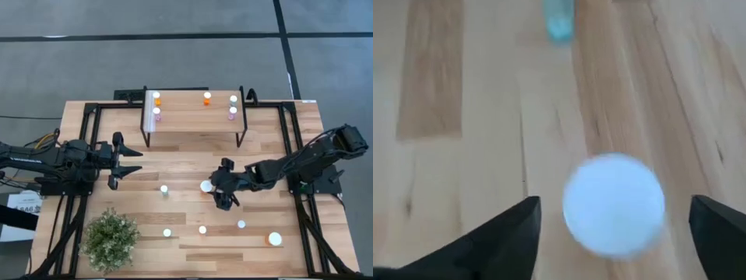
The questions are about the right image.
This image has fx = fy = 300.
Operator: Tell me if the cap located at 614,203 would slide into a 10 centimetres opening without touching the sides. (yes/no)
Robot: yes
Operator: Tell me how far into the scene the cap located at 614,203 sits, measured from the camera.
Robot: 13.1 centimetres
